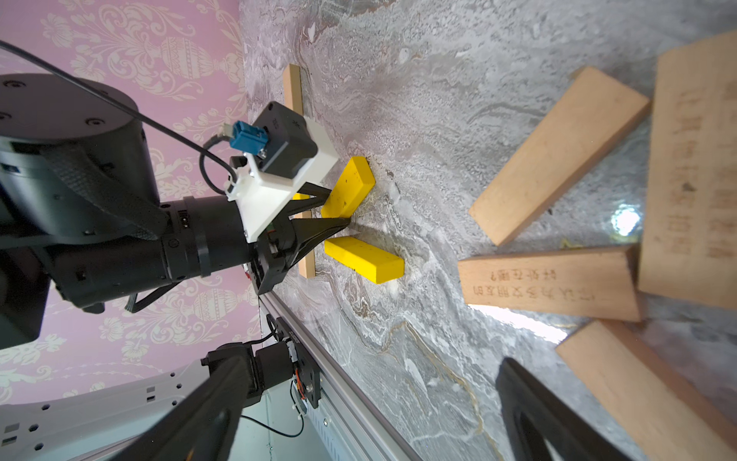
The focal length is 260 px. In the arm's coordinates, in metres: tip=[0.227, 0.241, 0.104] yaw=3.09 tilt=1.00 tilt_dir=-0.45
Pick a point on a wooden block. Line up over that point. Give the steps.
Wooden block: pixel (600, 109)
Where the gripper would land: (505, 308)
Gap right in the image: about 0.038 m
Gap up in the image: about 0.090 m
Image right, in the arm's axes = (cos(yaw), sin(yaw)) = (cos(3.09), sin(3.09)) = (-0.999, 0.052)
Image up, in the arm's axes = (-sin(yaw), cos(yaw)) = (-0.052, -0.999)
Move = gap right * image right + gap up * image up = 0.038 * (-0.999, 0.052) + 0.090 * (-0.052, -0.999) = (-0.043, -0.088) m
Target = tip + move = (0.227, 0.241) + (-0.043, -0.088) = (0.184, 0.153) m
Length of the move = sqrt((-0.043)^2 + (-0.088)^2) = 0.098 m
Lined up already (within 0.02 m)? 0.098 >= 0.02, so no
